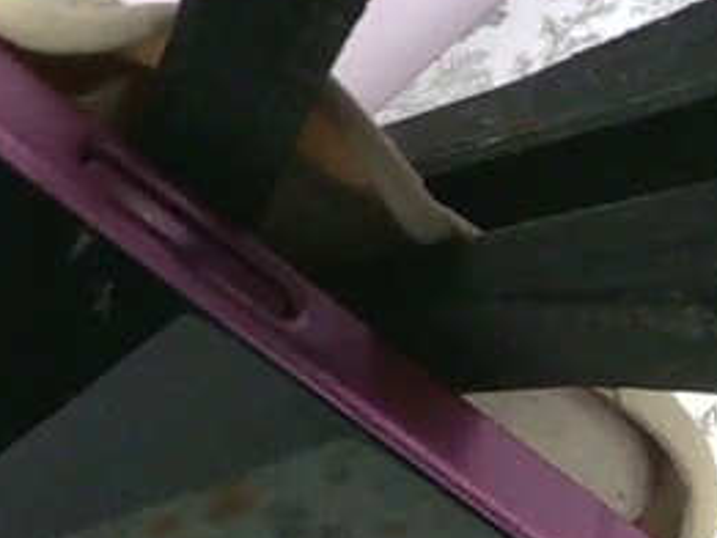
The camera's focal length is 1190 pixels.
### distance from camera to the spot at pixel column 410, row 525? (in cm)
8.2 cm.

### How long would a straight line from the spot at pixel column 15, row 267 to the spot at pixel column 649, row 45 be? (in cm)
5.1 cm.

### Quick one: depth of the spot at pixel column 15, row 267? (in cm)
7.4 cm.

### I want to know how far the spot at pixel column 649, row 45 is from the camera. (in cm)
9.4 cm.

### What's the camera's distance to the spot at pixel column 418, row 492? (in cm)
8.0 cm.

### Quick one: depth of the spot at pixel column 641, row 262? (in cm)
7.4 cm.

